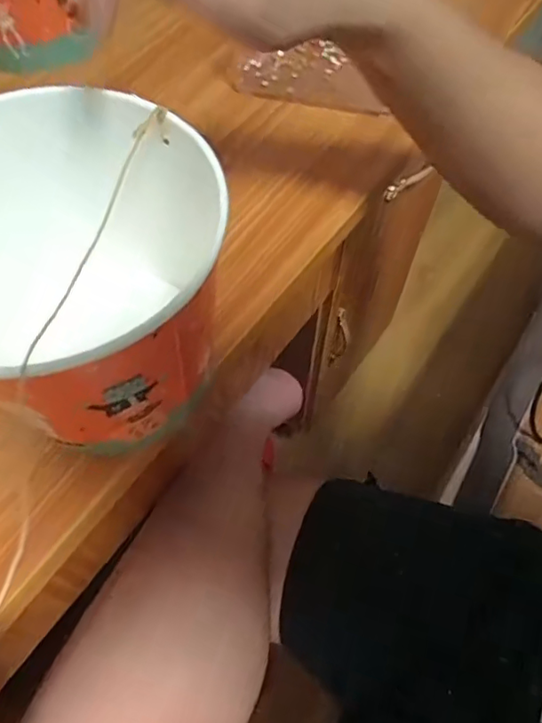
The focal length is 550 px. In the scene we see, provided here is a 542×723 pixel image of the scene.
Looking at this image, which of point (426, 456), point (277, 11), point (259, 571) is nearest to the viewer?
point (277, 11)

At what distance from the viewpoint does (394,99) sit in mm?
325

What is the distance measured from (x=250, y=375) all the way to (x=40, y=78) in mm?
339

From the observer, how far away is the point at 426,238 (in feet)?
3.89

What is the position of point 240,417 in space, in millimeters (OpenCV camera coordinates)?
(-30, 56, 541)

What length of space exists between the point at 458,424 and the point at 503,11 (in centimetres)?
85.4

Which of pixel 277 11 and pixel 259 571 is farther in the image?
pixel 259 571

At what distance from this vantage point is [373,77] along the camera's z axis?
312 mm

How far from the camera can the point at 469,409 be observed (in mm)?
1238

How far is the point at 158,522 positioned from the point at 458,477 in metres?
0.40

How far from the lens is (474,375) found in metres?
1.21

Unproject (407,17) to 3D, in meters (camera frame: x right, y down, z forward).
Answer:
(0.068, -0.170, 0.277)

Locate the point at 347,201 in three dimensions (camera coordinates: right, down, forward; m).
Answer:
(0.058, -0.121, 0.420)

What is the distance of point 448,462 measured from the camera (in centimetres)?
129.8

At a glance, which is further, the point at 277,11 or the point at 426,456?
the point at 426,456

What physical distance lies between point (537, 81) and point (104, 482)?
13.70 inches

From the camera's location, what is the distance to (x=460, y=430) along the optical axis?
1.26m

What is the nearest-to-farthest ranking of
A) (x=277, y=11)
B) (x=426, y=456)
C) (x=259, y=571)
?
(x=277, y=11) → (x=259, y=571) → (x=426, y=456)

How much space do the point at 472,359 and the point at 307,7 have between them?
1.03 meters

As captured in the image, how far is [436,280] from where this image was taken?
1230 millimetres

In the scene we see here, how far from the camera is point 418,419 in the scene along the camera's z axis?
4.234 ft

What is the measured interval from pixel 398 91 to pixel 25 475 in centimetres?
30.6
